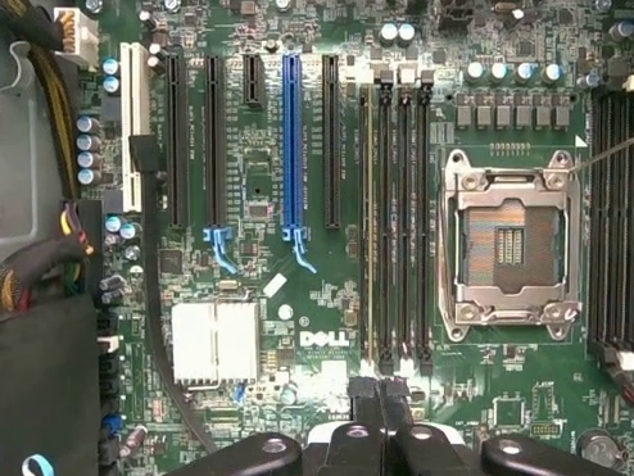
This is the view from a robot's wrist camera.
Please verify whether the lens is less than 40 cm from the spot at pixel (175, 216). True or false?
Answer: true
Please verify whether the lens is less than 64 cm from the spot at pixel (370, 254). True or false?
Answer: true
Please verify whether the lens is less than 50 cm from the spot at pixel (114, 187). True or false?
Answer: true
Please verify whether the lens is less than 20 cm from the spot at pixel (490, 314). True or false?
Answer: false
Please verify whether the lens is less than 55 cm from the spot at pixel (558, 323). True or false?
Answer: true
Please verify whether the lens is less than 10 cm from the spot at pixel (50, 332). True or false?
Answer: false
